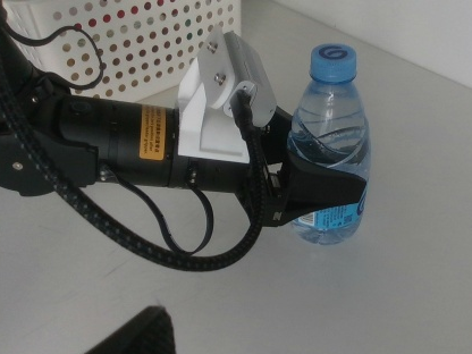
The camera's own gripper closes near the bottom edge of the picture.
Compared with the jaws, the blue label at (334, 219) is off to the right.
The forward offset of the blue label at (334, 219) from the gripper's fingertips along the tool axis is 30 centimeters.
